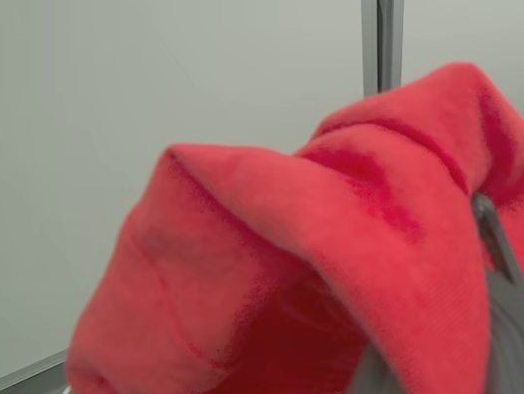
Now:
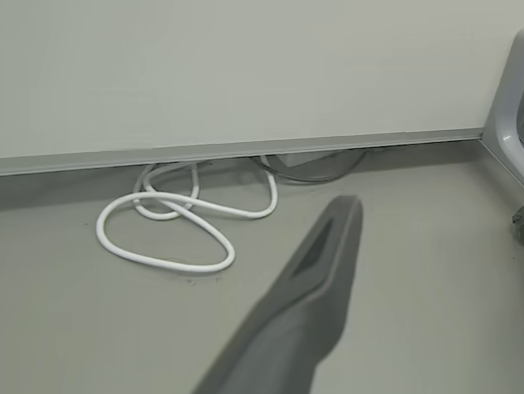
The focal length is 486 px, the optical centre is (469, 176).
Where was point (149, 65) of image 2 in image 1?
[61, 289]
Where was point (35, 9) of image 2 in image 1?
out of view
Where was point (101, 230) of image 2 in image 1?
out of view
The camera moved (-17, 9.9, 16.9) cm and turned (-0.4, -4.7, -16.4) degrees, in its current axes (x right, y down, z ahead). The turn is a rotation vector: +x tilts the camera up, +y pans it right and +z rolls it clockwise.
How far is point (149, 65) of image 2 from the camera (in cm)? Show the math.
Match in image 1: (61, 289)
Lens distortion: too large to triangulate
Estimated depth ≈ 45.2 cm
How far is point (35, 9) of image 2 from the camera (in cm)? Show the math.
Match in image 1: out of view, so can't triangulate
Estimated depth ≈ 38.1 cm
